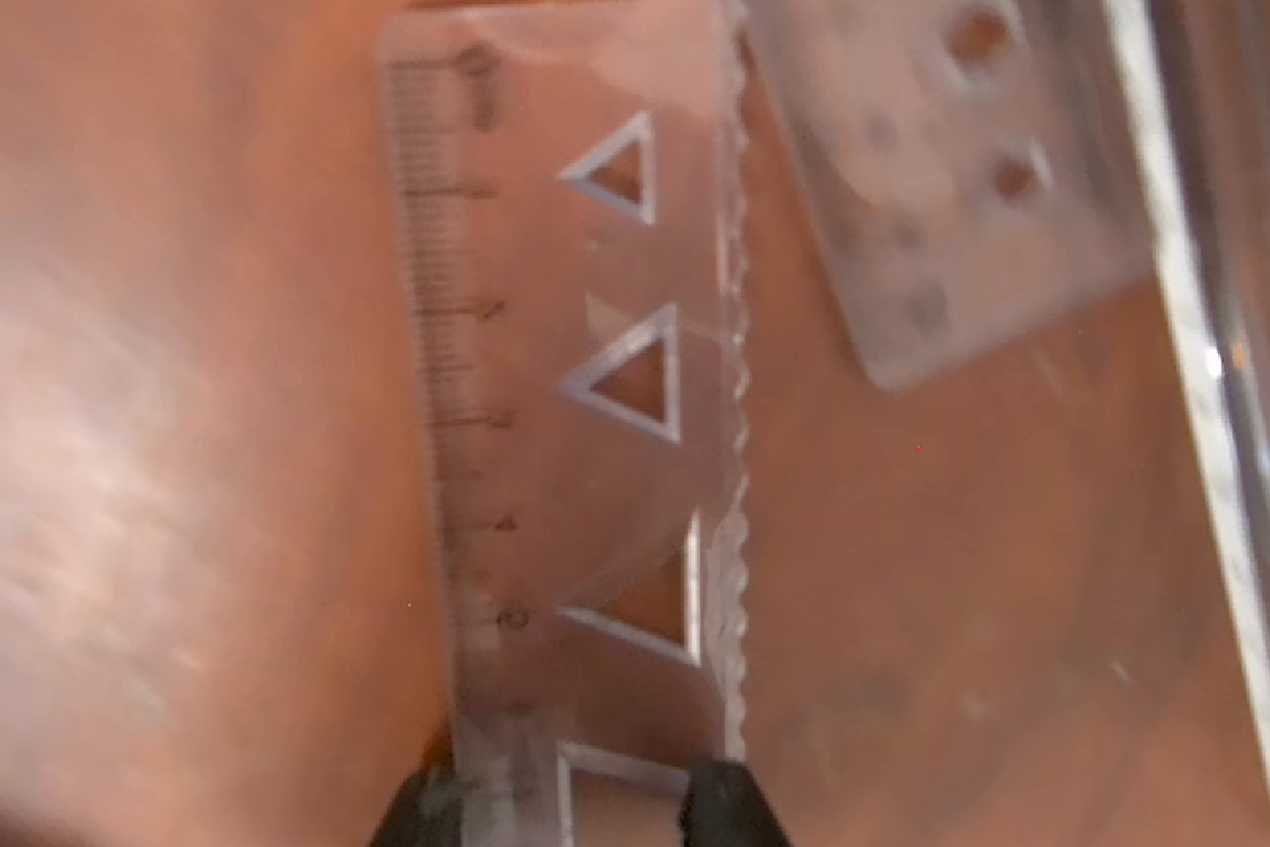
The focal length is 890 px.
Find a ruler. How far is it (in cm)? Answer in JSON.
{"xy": [560, 113], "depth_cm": 7.7}
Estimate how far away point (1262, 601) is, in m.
0.105
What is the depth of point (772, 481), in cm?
9.1
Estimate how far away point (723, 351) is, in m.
0.086
